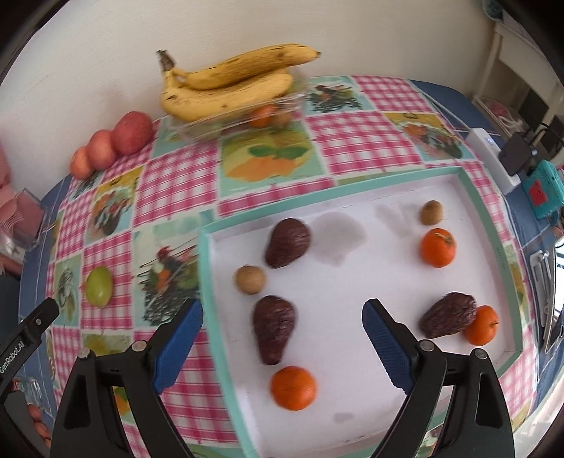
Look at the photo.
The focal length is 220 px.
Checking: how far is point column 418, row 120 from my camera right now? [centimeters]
about 24.9 cm
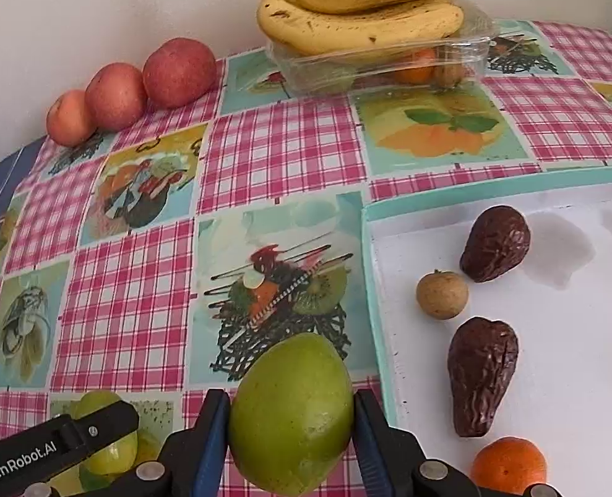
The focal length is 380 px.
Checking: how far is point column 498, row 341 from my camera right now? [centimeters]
about 14.6 cm
